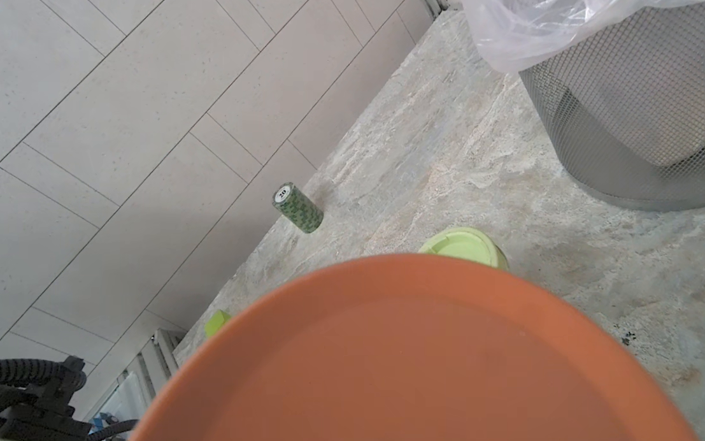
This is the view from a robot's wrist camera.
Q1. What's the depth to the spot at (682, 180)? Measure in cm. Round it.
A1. roughly 33 cm

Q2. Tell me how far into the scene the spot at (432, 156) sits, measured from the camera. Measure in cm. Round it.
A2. roughly 58 cm

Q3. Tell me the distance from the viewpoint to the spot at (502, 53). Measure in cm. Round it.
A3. roughly 26 cm

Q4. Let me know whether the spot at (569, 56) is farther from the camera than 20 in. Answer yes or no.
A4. no

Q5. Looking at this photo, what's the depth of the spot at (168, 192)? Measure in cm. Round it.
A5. roughly 70 cm

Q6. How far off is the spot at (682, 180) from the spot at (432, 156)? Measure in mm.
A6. roughly 307 mm

